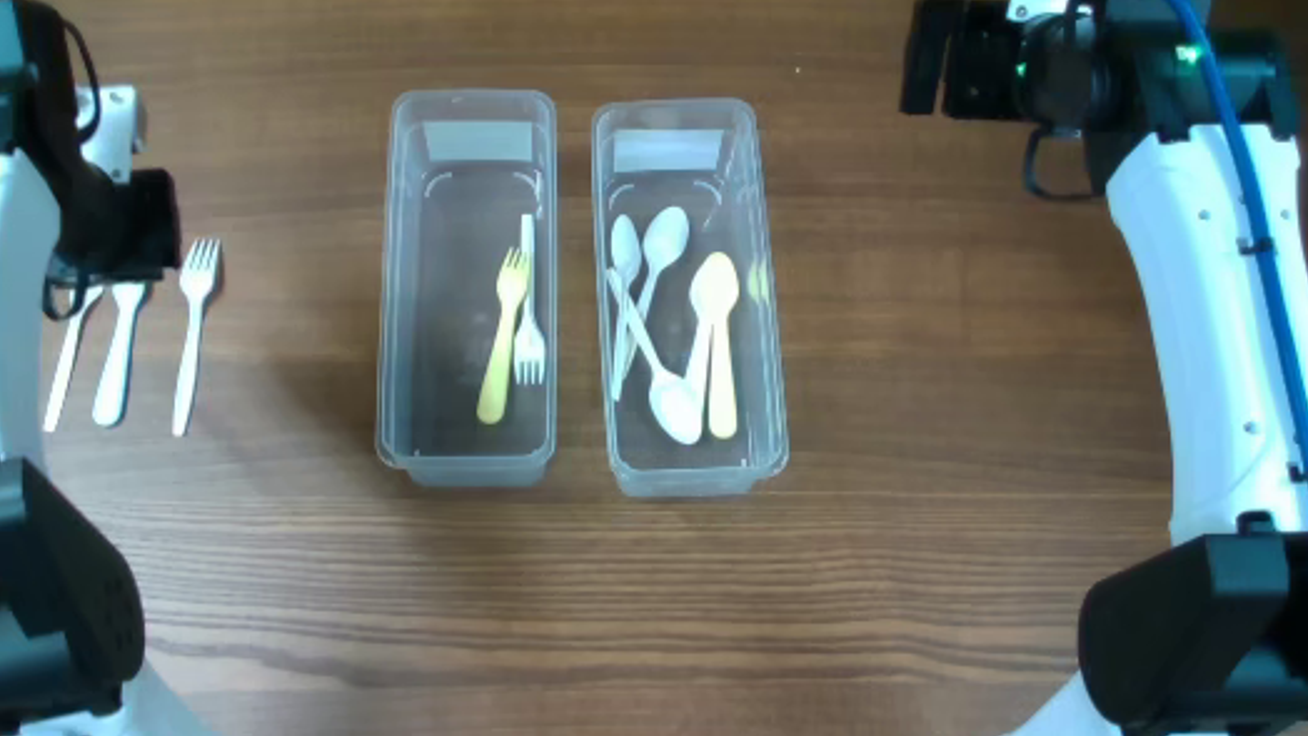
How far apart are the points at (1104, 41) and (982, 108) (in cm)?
15.3
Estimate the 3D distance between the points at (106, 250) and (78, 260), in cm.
1.8
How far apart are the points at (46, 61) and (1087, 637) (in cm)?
61.7
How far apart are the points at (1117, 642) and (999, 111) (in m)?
0.334
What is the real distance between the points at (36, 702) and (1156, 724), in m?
0.477
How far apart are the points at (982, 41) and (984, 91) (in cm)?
2.8
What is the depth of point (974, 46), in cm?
65.8
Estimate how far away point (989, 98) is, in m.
0.670
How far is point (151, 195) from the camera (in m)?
0.729
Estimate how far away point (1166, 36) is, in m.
0.500
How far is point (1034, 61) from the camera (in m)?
0.619
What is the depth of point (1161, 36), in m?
0.500
